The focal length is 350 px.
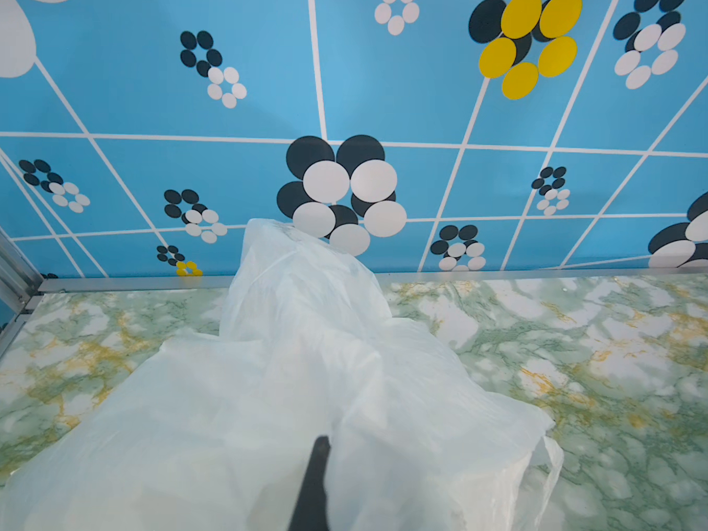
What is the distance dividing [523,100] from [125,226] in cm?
48.5

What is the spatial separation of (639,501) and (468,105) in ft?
1.208

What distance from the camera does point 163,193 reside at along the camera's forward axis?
0.407m

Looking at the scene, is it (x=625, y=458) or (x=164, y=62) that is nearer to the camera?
(x=164, y=62)

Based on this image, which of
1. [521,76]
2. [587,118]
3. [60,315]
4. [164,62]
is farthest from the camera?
[60,315]

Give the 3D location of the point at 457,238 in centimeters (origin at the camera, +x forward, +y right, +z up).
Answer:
(48.2, 13.7, 3.6)

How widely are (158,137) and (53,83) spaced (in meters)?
0.099

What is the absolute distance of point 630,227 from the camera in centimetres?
48.4

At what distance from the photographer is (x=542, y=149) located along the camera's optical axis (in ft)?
1.310

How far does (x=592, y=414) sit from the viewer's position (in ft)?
1.236

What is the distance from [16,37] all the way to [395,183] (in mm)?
386

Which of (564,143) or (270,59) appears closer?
(270,59)

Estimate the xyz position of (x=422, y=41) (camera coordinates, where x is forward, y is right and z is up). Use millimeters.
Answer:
(316, 60, 190)

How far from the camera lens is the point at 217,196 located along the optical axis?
416mm

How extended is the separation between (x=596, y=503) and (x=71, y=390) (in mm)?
527

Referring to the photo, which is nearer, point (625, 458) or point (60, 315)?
point (625, 458)

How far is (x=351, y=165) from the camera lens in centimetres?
39.9

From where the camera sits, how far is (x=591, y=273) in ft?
1.647

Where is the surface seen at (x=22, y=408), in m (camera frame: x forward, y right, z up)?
(0.357, -0.355, -0.143)

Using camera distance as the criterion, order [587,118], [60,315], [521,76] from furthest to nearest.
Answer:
[60,315] > [587,118] > [521,76]

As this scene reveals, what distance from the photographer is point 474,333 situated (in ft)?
1.420

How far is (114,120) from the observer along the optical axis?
34.3cm

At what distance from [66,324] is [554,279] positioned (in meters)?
0.633
